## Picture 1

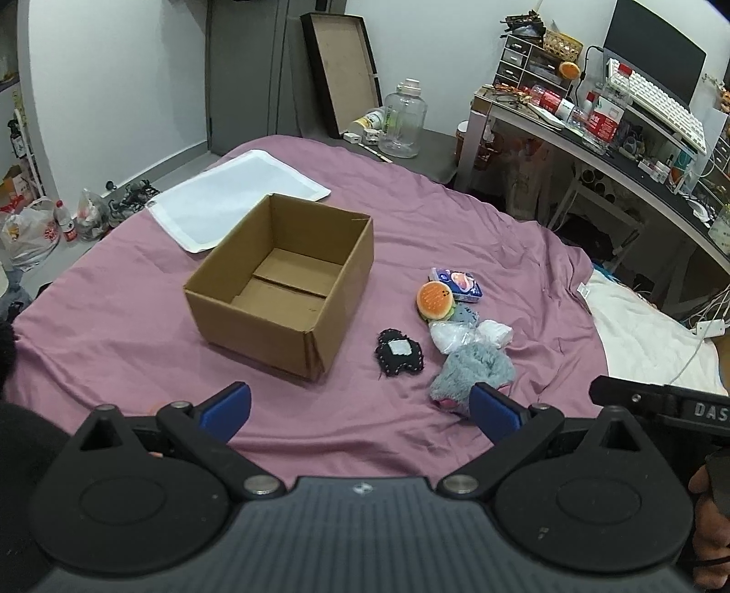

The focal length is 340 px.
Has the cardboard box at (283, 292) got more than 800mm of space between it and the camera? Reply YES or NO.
NO
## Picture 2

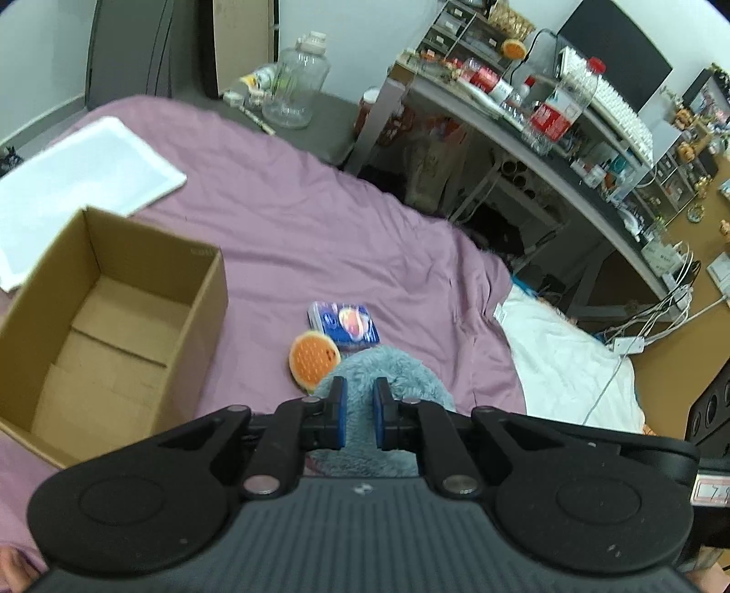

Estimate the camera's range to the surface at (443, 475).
The distance from the camera to the surface at (443, 475) is 62mm.
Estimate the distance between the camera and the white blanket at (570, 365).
The white blanket at (570, 365) has a depth from the camera of 570mm.
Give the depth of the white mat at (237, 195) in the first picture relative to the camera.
From the lens, the white mat at (237, 195) in the first picture is about 592mm away.
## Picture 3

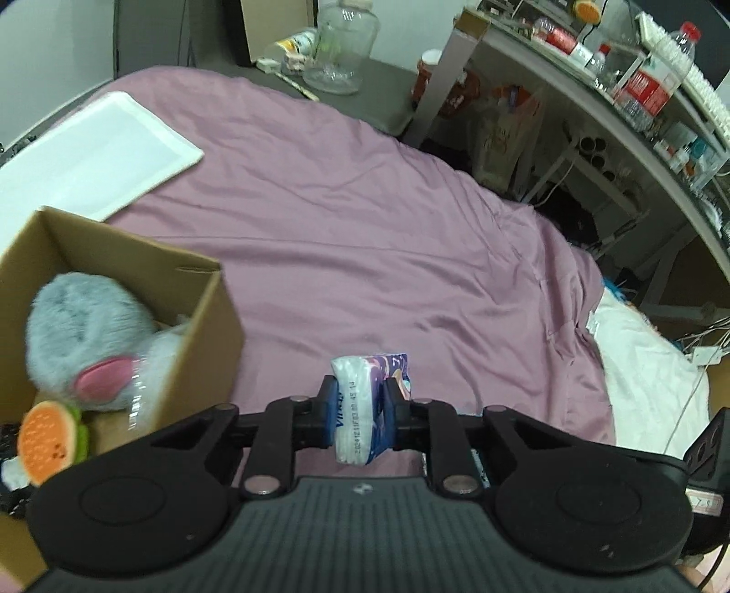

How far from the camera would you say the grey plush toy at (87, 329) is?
By my estimate, the grey plush toy at (87, 329) is 144mm from the camera.
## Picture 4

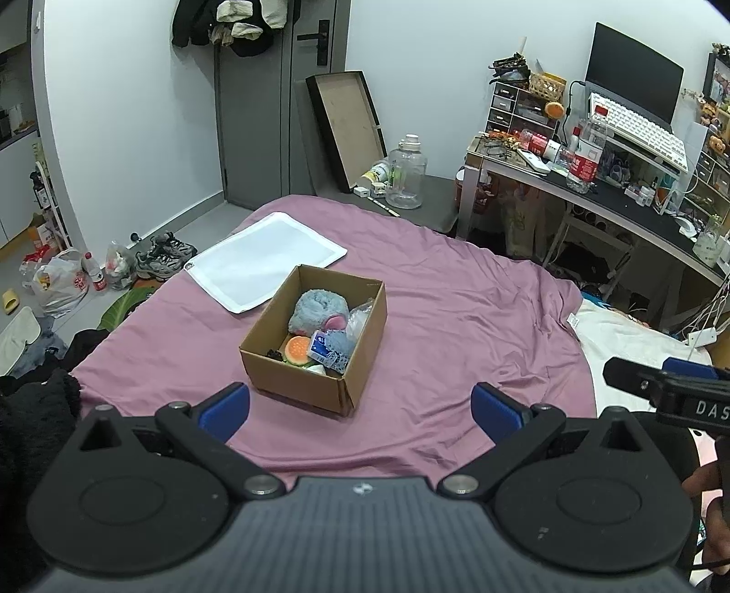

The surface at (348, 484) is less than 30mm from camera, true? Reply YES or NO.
NO
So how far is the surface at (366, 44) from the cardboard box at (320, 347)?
Straight-line distance, the surface at (366, 44) to the cardboard box at (320, 347): 1189mm.
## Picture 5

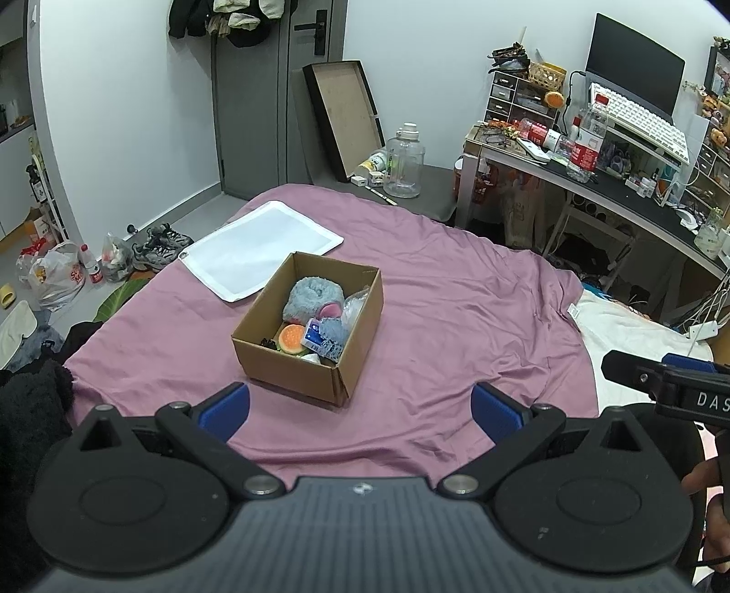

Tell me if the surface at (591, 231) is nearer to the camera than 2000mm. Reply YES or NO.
YES
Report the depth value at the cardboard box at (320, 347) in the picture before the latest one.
Relative to the camera, the cardboard box at (320, 347) in the picture before the latest one sits at a depth of 484mm.
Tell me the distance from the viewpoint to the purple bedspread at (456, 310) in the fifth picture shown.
From the lens, the purple bedspread at (456, 310) in the fifth picture shown is about 610mm away.
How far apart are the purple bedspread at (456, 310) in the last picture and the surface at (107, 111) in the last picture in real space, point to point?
The distance separating the purple bedspread at (456, 310) in the last picture and the surface at (107, 111) in the last picture is roughly 1530mm.
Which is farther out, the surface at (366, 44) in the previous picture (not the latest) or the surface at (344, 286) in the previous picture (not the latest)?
Out of the surface at (366, 44) in the previous picture (not the latest) and the surface at (344, 286) in the previous picture (not the latest), the one further from the camera is the surface at (366, 44) in the previous picture (not the latest).
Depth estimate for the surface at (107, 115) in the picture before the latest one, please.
The range from the camera to the surface at (107, 115) in the picture before the latest one is 955mm.
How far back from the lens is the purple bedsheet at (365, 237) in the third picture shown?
Relative to the camera, the purple bedsheet at (365, 237) in the third picture shown sits at a depth of 327mm.
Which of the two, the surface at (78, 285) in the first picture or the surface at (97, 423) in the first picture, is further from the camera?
In terms of distance to the camera, between the surface at (78, 285) in the first picture and the surface at (97, 423) in the first picture the larger belongs to the surface at (78, 285) in the first picture.
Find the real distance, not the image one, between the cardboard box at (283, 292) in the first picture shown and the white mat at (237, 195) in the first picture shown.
The segment joining the cardboard box at (283, 292) in the first picture shown and the white mat at (237, 195) in the first picture shown has a length of 270mm.
